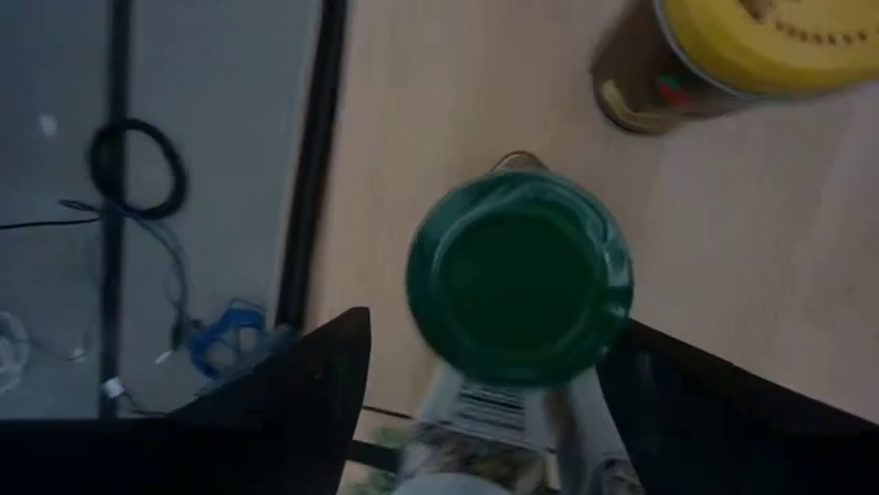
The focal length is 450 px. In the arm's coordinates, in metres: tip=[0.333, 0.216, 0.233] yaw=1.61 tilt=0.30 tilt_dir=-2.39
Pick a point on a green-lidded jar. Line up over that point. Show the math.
Green-lidded jar: pixel (518, 275)
Going straight down, the gripper lands at: (483, 330)
Error right in the image ≈ 0.010 m
Error up in the image ≈ 0.019 m
Image right, in the arm's axes = (cos(yaw), sin(yaw)) = (cos(1.61), sin(1.61)) = (-0.039, 0.999)
Image up, in the arm's axes = (-sin(yaw), cos(yaw)) = (-0.999, -0.039)
Move = error right · image right + error up · image up = 0.010 · (-0.039, 0.999) + 0.019 · (-0.999, -0.039) = (-0.019, 0.009) m
New position = tip + move = (0.333, 0.216) + (-0.019, 0.009) = (0.314, 0.225) m
Distance to move = √((-0.019)² + 0.009²) = 0.021 m
Already lined up (within 0.02 m)? 0.021 ≥ 0.02, so no
